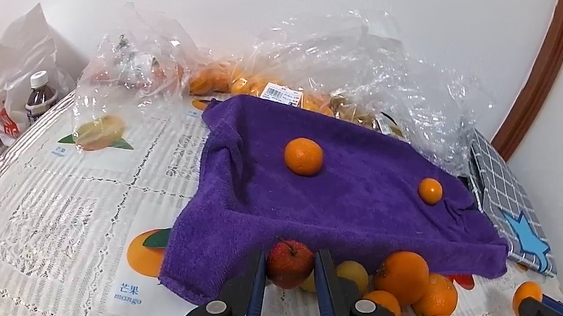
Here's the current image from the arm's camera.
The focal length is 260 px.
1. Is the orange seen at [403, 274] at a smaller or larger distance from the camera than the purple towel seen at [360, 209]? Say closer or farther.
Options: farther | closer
closer
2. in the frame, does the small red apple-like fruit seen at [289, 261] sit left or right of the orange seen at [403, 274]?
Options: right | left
left
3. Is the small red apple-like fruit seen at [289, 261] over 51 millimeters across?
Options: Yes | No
No
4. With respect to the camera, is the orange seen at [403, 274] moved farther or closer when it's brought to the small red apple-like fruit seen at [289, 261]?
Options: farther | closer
closer
